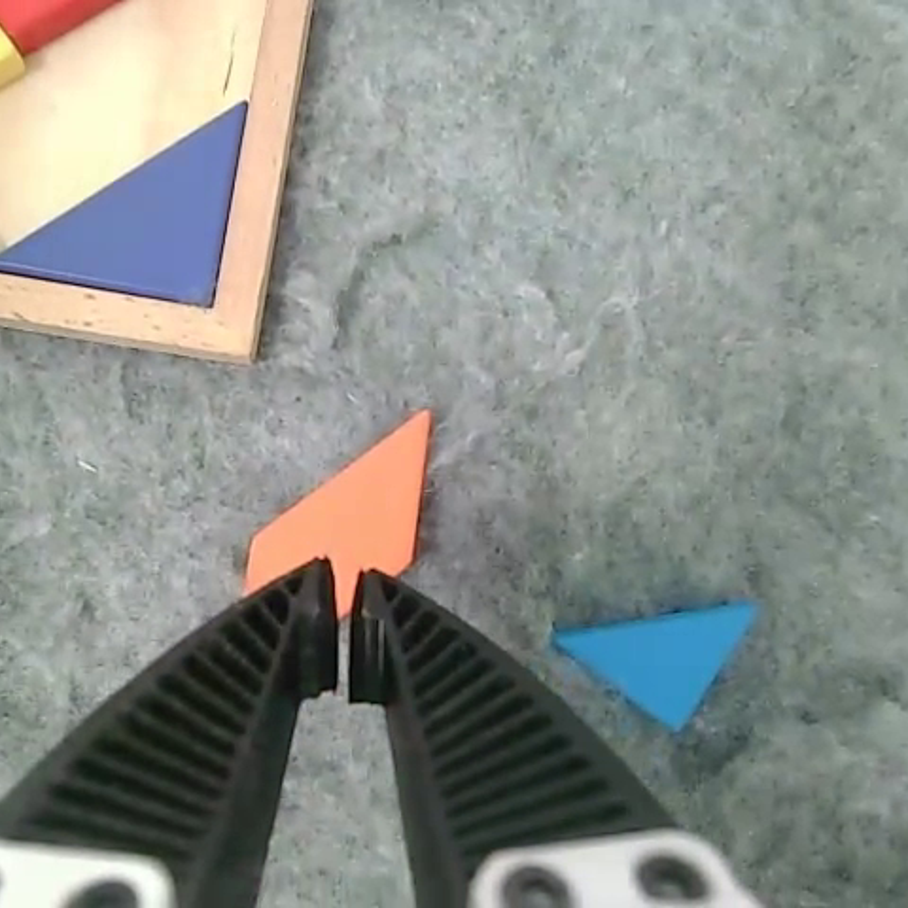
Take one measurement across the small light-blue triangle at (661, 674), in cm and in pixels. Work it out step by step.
True span ≈ 2.5 cm
Endpoints: (652, 617), (670, 729)
Span in the image = √((670 − 652)² + (729 − 617)²) = 113 px
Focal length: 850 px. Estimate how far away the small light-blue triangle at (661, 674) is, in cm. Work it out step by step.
Depth = focal length × true span / span in the image = 850 × 2.5 / 113 = 18.8 cm
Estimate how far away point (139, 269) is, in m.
0.185
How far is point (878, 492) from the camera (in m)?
0.207
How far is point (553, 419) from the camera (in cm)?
20.1
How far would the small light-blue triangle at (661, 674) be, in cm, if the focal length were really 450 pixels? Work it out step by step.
Depth = focal length × true span / span in the image = 450 × 2.5 / 113 = 10.0 cm
